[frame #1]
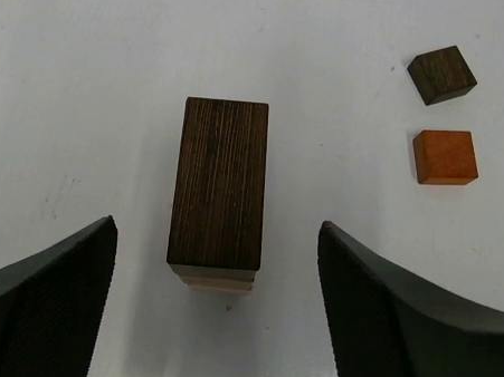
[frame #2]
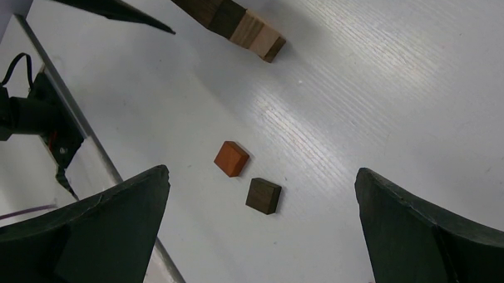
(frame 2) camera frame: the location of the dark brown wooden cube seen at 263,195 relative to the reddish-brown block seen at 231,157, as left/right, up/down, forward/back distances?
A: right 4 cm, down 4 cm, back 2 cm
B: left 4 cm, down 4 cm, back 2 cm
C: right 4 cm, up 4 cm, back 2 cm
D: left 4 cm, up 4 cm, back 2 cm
A: right 4 cm, down 4 cm, back 2 cm
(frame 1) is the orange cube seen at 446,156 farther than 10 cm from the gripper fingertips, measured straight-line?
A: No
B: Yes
B: Yes
